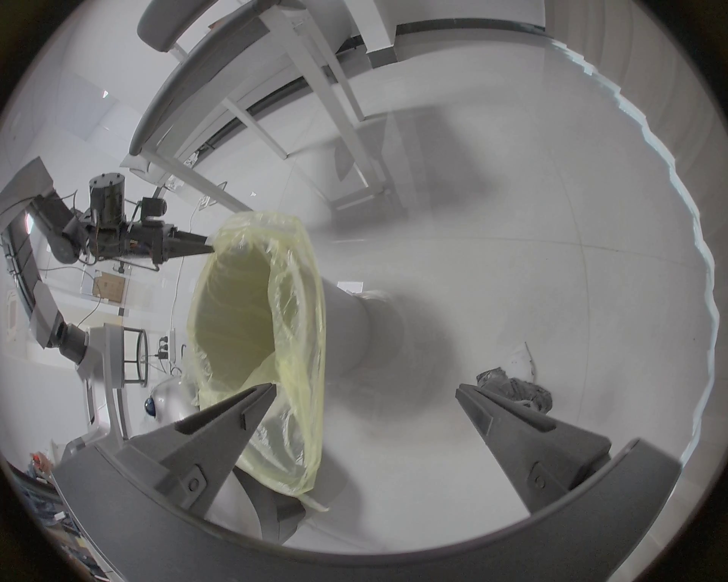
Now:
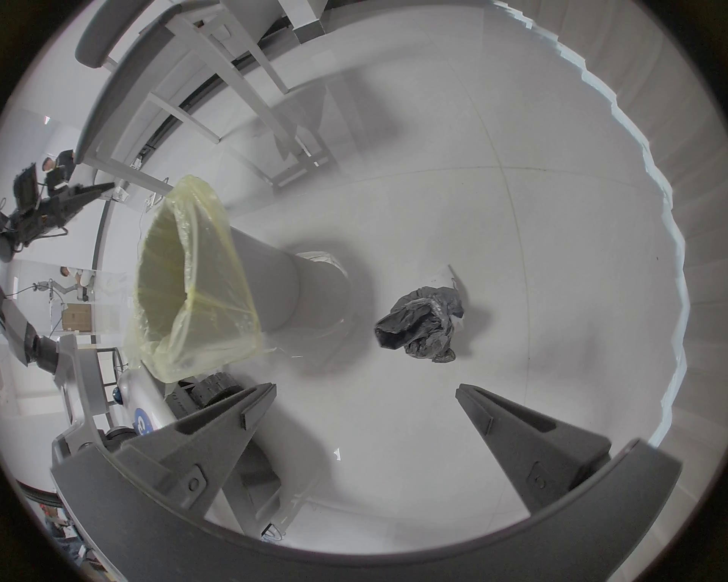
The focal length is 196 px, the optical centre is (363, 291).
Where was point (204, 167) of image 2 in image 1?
[268, 182]
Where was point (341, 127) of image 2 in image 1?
[424, 171]
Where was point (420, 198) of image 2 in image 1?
[505, 267]
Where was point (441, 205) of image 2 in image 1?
[524, 279]
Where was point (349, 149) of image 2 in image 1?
[433, 199]
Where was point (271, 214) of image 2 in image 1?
[343, 252]
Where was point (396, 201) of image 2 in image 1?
[481, 267]
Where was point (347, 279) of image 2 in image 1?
[422, 340]
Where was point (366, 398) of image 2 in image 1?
[419, 455]
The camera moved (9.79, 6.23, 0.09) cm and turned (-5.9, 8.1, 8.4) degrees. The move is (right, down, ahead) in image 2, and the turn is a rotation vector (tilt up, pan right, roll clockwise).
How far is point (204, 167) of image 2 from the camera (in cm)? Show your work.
Same point in image 1: (268, 182)
Lens distortion: too large to triangulate
Depth by eye ≈ 55.4 cm
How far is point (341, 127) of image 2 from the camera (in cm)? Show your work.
Same point in image 1: (424, 171)
Lens distortion: too large to triangulate
Depth by eye ≈ 39.8 cm
